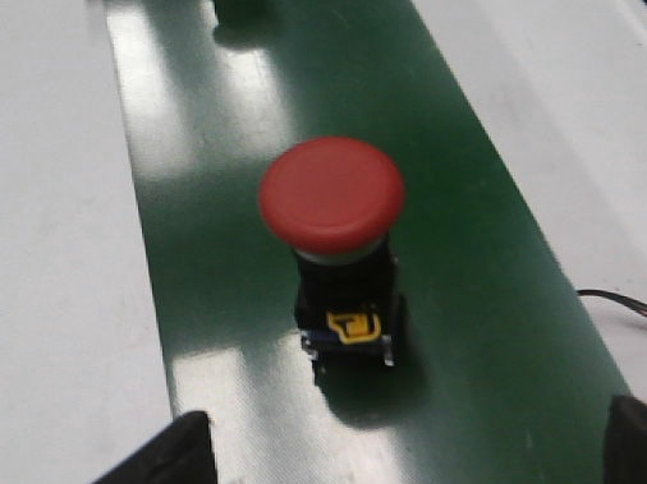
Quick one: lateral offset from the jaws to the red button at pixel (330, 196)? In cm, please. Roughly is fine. left: 2 centimetres
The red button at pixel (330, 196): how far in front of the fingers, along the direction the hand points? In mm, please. 25 millimetres
